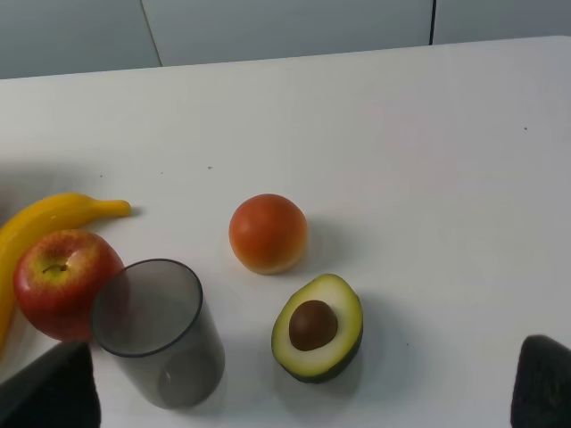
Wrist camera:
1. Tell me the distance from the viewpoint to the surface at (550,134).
About 54.1 centimetres
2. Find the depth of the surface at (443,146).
About 54.2 centimetres
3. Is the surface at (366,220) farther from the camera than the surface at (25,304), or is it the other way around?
The surface at (366,220)
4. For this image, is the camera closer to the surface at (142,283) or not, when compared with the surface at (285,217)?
Yes
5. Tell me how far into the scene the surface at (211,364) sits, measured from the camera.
About 36.1 centimetres
